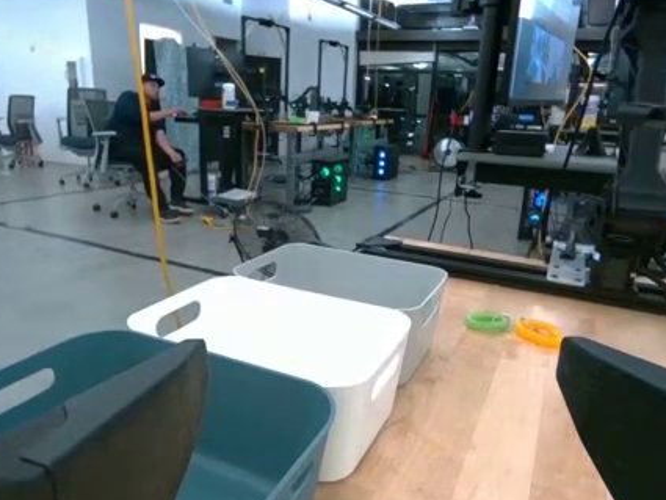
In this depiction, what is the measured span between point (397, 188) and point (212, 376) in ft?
17.420

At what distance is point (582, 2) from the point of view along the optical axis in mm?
1370

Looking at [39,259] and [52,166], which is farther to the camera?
[52,166]

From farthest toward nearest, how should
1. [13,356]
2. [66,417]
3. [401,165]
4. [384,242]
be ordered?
[401,165] > [13,356] > [384,242] > [66,417]

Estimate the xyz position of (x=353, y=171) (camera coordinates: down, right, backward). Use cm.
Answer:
(-87.5, 22.6, -574.7)

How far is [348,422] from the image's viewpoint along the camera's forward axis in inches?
12.58

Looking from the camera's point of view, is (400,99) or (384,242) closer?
(384,242)

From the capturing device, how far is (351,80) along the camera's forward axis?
5.500m

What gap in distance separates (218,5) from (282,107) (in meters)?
1.208

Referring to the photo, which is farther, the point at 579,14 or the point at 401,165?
the point at 401,165

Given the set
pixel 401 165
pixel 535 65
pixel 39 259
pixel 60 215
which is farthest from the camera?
pixel 401 165

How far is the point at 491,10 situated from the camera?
1118mm

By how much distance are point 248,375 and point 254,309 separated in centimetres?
15.4

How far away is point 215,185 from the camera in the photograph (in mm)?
4796

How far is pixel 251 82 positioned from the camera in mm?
4785

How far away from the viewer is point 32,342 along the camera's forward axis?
2209 millimetres

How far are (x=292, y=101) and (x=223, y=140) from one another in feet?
3.475

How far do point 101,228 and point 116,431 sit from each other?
14.440 ft

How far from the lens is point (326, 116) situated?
17.406 feet

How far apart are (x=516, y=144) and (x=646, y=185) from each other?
1.776 feet

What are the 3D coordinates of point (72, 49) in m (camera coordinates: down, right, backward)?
(-2.108, -2.738, -5.363)

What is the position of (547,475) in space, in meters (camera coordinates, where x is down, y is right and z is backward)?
(0.159, 0.151, -0.350)

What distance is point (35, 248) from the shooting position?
349.5 cm
